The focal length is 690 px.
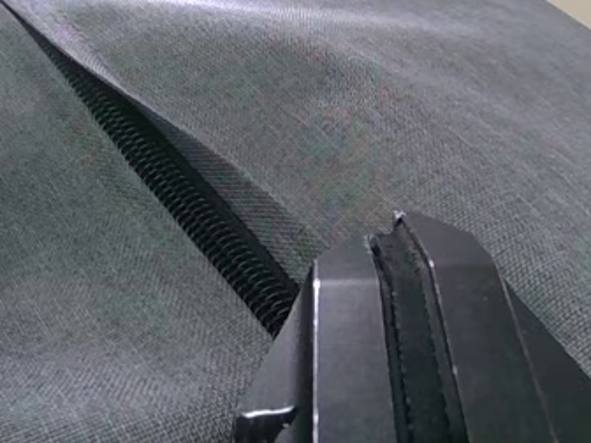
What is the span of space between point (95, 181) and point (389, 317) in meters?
0.068

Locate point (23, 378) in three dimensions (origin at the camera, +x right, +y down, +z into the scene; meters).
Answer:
(-0.034, 0.020, 0.089)

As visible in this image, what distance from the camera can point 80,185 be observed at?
0.118 m

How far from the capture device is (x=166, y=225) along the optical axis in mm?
112

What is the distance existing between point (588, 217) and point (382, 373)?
0.063 metres

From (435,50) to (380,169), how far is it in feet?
0.159

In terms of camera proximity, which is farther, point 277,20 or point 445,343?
point 277,20

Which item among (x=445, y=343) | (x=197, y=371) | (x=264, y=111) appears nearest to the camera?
(x=445, y=343)

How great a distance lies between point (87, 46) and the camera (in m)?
0.140

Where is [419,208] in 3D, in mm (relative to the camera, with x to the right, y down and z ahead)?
(20, -2, 109)

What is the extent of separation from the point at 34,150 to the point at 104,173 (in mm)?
14

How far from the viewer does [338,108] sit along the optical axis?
0.404 ft

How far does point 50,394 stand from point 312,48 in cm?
8.1

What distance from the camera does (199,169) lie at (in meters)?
0.115

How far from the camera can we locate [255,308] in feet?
0.321

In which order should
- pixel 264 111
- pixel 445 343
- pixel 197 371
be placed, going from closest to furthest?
1. pixel 445 343
2. pixel 197 371
3. pixel 264 111

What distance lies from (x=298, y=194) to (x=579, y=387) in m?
0.060

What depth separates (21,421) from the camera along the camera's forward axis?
8.3cm

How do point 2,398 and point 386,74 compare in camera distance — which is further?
point 386,74

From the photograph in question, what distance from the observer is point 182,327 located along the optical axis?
0.317 feet

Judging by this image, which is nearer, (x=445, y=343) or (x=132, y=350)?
(x=445, y=343)

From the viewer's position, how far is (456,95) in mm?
131

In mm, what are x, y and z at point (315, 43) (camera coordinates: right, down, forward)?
(4, -36, 136)
